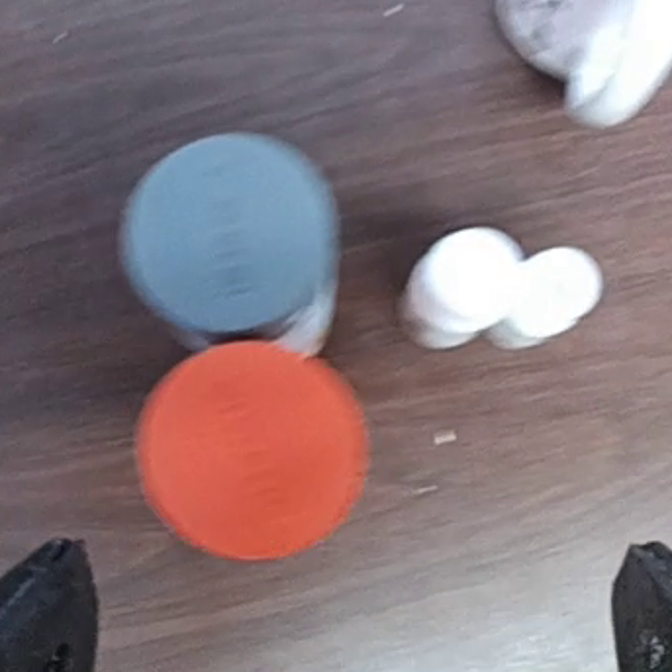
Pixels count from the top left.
does the white bottle near (561,277) fall within 20 centimetres of gripper tips Yes
Robot, how far are your fingertips from the container near (230,222)? Answer in a sentence. Right now, the container near (230,222) is 9.4 centimetres from the gripper tips.
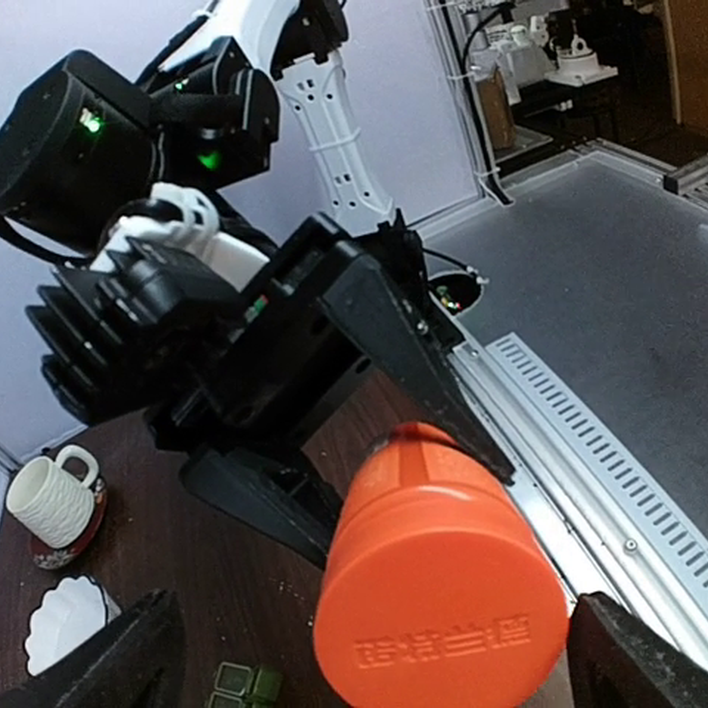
Robot, how far are your fingertips from the orange bottle? Answer in a sentence. Right now, the orange bottle is 1.7 centimetres from the gripper tips.
